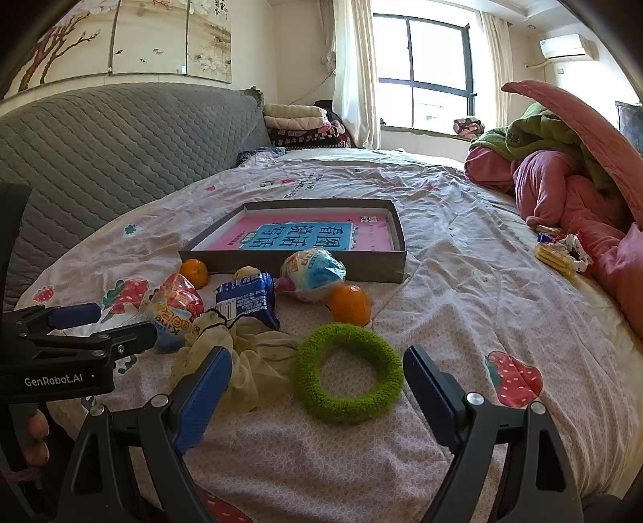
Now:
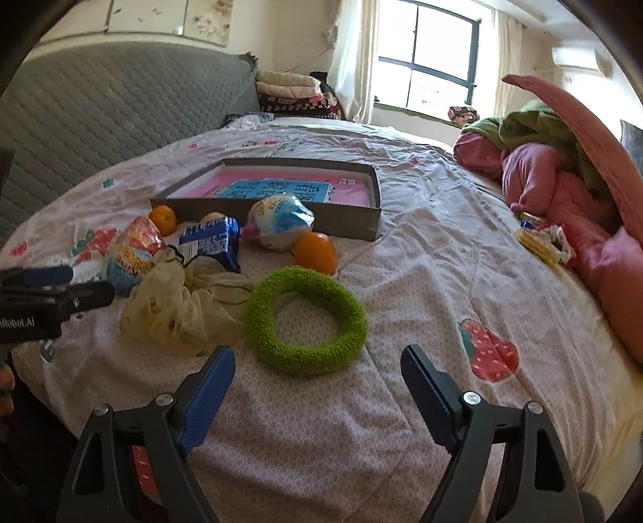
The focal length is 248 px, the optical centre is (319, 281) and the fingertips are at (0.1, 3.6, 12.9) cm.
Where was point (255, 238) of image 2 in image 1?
[290, 293]
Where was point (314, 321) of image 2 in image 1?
[355, 371]
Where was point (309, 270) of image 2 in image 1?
[347, 325]
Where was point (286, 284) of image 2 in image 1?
[328, 341]
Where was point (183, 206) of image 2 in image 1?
[212, 256]
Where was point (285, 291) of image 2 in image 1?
[327, 346]
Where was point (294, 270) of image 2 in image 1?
[334, 327]
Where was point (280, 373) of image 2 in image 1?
[328, 422]
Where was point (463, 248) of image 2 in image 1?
[485, 276]
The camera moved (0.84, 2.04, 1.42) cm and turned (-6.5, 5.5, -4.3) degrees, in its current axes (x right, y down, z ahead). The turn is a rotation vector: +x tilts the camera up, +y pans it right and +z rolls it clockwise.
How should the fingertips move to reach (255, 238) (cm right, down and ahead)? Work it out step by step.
Same point in image 1: (290, 293)
Lens distortion: too large to triangulate
Depth by eye ≈ 21.4 cm
Right of the camera ≈ -5.7 cm
Down from the camera ≈ -3.9 cm
From the fingertips = (right, down, depth) − fingertips = (-5.7, -3.9, 21.4) − (0.1, 3.6, 12.9) = (-5.8, -7.5, 8.5) cm
Between the fingers? no
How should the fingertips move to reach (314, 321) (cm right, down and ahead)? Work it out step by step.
Same point in image 1: (355, 371)
Lens distortion: too large to triangulate
Depth by eye ≈ 16.9 cm
Right of the camera = (x − centre x) × depth / focal length = (314 − 319) × 16.9 / 248 = -0.3 cm
Down from the camera = (y − centre y) × depth / focal length = (321 − 281) × 16.9 / 248 = 2.7 cm
From the fingertips = (right, down, depth) − fingertips = (-0.3, 2.7, 16.9) − (0.1, 3.6, 12.9) = (-0.4, -0.9, 4.0) cm
Between the fingers? no
